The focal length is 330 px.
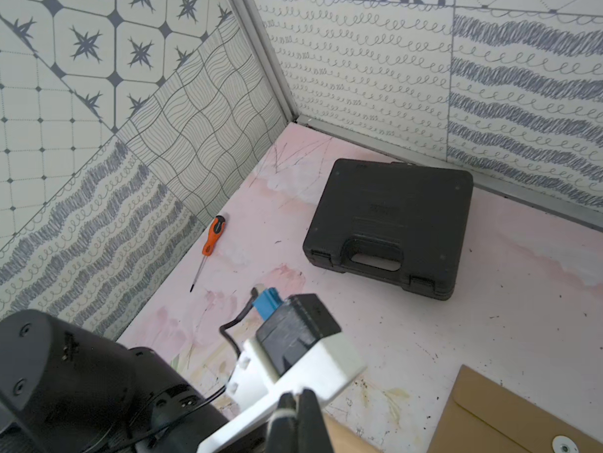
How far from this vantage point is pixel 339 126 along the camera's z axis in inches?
30.02

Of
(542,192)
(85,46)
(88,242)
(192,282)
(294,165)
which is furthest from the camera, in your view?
(294,165)

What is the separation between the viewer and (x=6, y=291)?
0.514 metres

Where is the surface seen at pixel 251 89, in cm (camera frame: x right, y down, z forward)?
(-11.3, -28.7, 73.7)

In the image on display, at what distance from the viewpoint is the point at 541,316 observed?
45.5 cm

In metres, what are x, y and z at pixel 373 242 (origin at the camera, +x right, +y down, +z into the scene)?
(0.111, 0.022, 0.517)

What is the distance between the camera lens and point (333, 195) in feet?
1.899

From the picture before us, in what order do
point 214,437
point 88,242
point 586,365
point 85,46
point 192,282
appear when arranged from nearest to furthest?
point 214,437
point 586,365
point 85,46
point 88,242
point 192,282

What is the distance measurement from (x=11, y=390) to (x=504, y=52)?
536 mm

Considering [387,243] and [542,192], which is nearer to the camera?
[387,243]

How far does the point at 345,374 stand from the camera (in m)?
0.147

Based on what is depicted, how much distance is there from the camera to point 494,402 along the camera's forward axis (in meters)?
0.425

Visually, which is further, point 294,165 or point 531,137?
point 294,165

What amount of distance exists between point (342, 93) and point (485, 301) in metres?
0.436

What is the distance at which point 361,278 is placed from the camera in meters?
0.558

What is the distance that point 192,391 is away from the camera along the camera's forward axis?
218 millimetres

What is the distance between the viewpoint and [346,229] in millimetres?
538

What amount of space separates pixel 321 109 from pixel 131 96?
0.398 m

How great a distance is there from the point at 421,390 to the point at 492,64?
0.412 metres

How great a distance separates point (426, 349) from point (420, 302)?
6.4cm

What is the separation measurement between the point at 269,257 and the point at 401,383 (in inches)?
11.80

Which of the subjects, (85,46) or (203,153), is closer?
(85,46)

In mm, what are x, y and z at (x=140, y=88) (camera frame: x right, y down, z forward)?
(-276, -219, 554)
